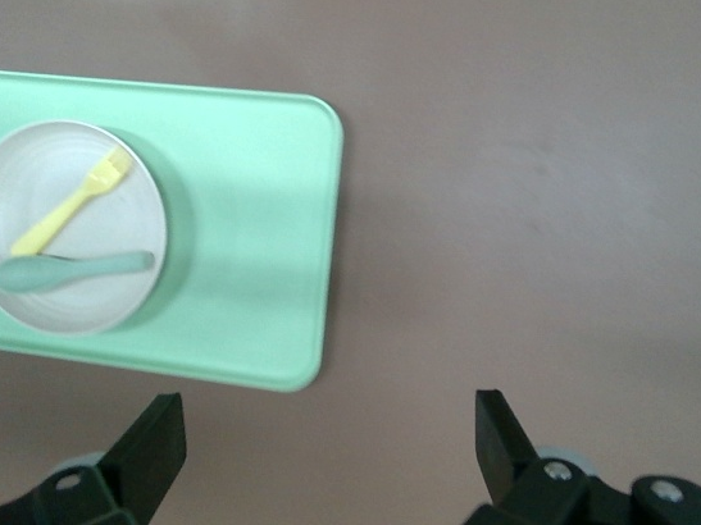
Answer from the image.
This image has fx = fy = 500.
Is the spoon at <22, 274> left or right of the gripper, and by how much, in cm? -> 30.2 cm left
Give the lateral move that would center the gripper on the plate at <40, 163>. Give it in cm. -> 29.1 cm left
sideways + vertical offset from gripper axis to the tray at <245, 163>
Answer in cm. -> 9.3 cm left, then 7.7 cm up
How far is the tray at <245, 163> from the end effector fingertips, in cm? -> approx. 32.2 cm
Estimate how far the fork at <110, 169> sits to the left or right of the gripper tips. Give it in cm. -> 21.8 cm left
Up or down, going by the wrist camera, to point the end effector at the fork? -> up
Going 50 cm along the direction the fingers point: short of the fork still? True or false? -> false
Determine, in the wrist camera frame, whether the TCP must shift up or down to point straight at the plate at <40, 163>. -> up
